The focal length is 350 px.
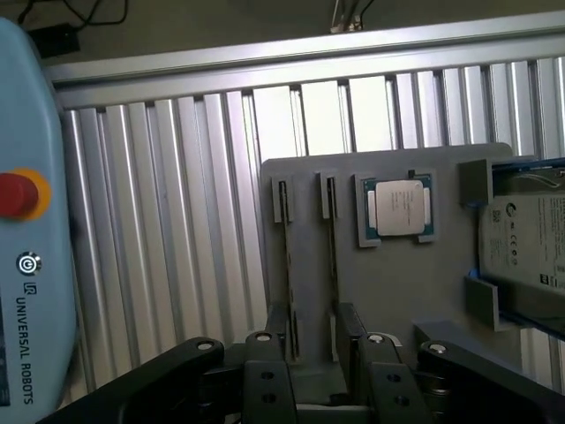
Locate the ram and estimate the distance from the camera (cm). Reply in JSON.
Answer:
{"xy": [331, 252], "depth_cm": 27.9}

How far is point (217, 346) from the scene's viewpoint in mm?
103

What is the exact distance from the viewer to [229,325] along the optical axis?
0.959 feet

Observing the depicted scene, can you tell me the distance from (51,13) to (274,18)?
0.71 meters

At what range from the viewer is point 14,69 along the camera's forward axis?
0.24 metres

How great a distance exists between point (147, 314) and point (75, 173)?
13.1cm

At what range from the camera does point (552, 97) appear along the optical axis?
0.959 ft

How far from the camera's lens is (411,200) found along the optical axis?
0.27m

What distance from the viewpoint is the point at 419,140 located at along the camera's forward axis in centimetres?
29.1

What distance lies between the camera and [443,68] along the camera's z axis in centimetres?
29.1

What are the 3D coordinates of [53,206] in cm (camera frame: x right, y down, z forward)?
(-16.3, -0.7, 24.5)

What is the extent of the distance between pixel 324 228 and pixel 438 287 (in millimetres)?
107

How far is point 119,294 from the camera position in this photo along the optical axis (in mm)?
290

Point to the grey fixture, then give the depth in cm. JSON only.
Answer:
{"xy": [396, 291], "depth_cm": 28.6}

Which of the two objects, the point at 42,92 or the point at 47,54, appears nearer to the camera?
the point at 42,92

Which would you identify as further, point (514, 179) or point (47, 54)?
point (47, 54)

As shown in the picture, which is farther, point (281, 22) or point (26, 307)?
point (281, 22)

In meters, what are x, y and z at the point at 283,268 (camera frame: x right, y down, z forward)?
(0.002, 0.043, 0.286)

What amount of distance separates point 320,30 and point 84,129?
1.01 metres

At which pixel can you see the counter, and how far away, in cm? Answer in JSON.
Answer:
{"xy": [177, 221], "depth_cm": 29.0}
